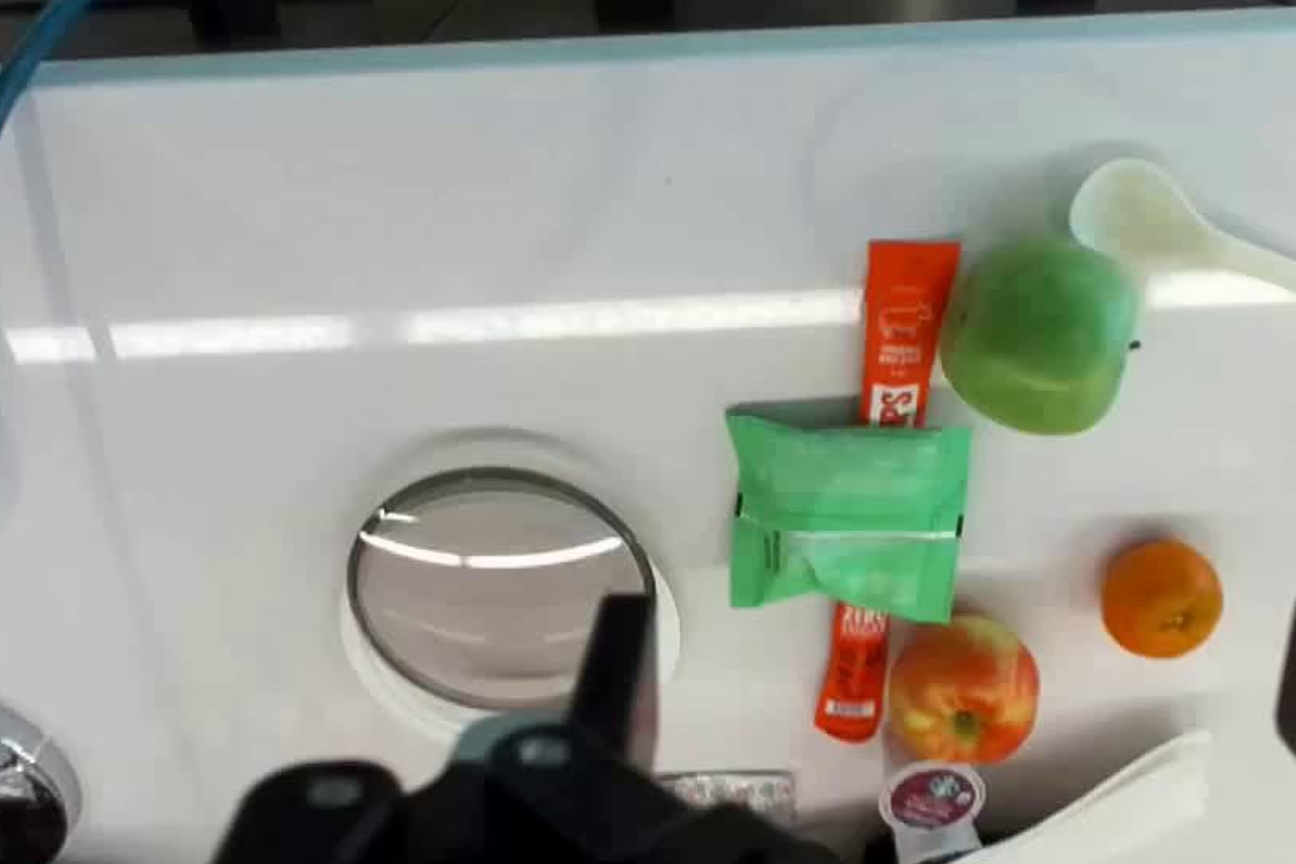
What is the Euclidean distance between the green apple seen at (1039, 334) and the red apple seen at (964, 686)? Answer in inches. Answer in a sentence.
The distance of the green apple seen at (1039, 334) from the red apple seen at (964, 686) is about 7.1 in.

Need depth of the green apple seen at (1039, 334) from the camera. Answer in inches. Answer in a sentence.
The depth of the green apple seen at (1039, 334) is 17.2 in.

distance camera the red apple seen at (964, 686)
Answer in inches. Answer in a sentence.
The range from the camera to the red apple seen at (964, 686) is 21.2 in.

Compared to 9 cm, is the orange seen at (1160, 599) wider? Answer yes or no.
no

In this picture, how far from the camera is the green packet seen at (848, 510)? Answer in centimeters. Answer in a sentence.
In camera coordinates, the green packet seen at (848, 510) has a depth of 50.2 cm.

